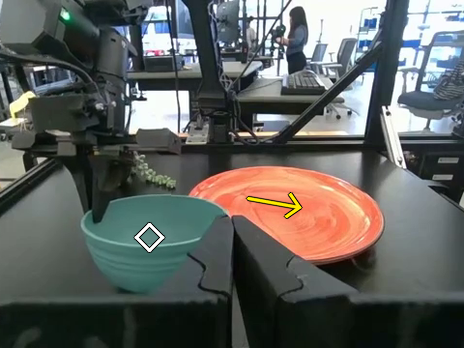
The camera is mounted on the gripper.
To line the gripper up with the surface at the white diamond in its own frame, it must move 0.13 metres down.
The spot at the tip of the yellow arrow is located 0.39 metres from the end effector's fingertips.
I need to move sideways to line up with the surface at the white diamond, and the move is 0.07 metres to the left.
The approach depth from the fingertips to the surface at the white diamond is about 0.22 metres.
